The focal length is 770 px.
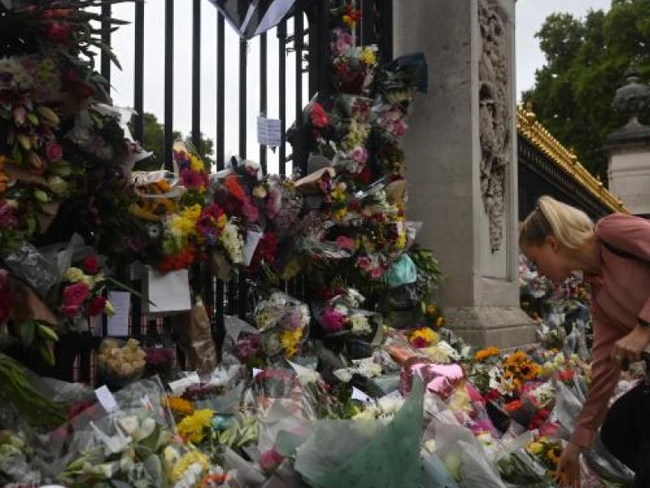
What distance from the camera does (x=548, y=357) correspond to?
5.81 metres

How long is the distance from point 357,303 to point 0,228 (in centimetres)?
243

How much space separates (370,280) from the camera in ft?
16.0

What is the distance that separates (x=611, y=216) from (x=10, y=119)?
2.10 m

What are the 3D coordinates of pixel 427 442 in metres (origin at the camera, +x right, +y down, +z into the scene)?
(0.39, 0.76, 2.93)

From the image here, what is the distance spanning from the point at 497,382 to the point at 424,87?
2.26 metres

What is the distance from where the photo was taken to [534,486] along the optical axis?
2.95 meters

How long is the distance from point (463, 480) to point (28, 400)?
5.08 ft

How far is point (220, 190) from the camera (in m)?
3.65

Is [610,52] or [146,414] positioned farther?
[610,52]

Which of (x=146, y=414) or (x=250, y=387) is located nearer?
(x=146, y=414)

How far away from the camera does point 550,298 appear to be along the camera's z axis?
758cm

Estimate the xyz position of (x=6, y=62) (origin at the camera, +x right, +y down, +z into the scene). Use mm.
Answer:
(-1074, -616, 2720)

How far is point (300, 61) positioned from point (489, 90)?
1.66 m

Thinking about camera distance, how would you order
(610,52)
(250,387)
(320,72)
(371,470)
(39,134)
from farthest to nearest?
(610,52), (320,72), (250,387), (39,134), (371,470)

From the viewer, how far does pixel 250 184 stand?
3.88 meters

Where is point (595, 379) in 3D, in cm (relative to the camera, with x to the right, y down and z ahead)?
(95, 48, 263)

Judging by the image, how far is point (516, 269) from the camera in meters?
6.40

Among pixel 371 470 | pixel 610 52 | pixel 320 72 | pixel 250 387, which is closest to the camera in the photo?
pixel 371 470

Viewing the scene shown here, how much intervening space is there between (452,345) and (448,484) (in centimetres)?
238

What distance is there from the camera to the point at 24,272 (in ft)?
8.58

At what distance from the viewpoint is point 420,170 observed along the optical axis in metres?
5.69

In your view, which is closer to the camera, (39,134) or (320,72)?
(39,134)
